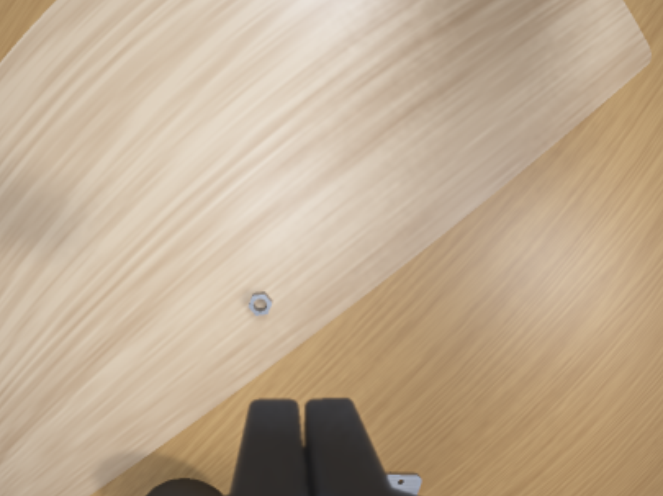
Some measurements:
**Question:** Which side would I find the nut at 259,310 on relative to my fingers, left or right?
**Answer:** Going by the photo, left.

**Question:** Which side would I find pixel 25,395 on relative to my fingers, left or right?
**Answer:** Going by the photo, left.

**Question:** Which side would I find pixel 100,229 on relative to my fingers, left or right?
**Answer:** Going by the photo, left.

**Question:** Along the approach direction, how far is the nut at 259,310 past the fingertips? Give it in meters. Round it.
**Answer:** Roughly 0.12m ahead of the tips.

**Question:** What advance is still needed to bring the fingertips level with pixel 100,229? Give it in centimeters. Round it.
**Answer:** Approx. 13cm.

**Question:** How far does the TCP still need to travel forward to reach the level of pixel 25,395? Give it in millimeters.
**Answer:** 126mm ahead.

